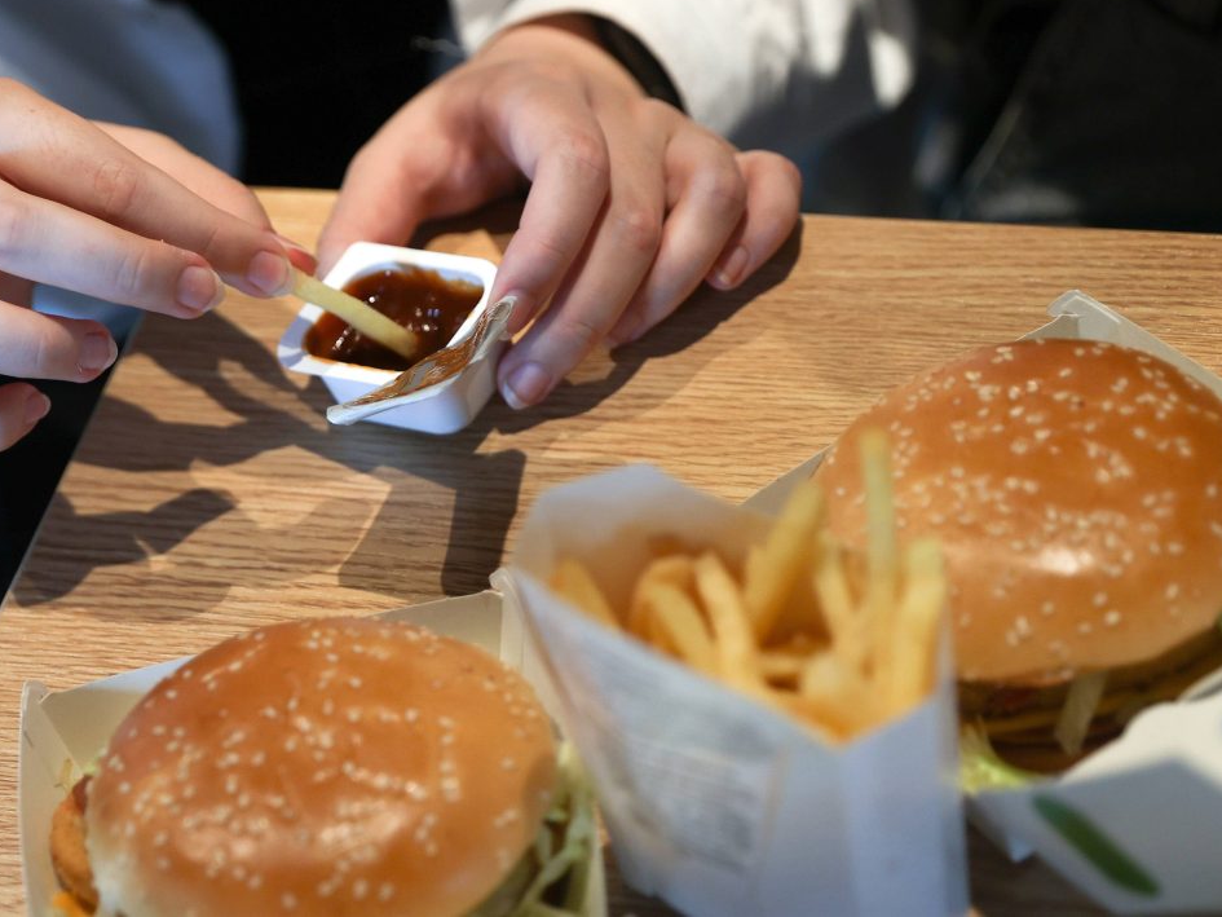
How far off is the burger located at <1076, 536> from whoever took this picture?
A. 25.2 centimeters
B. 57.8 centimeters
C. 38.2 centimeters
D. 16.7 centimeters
C. 38.2 centimeters
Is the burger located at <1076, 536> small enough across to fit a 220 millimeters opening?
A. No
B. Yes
B. Yes
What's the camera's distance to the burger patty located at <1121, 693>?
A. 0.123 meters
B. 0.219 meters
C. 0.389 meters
C. 0.389 meters
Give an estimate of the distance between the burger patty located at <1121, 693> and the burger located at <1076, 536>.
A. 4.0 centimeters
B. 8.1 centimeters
A. 4.0 centimeters
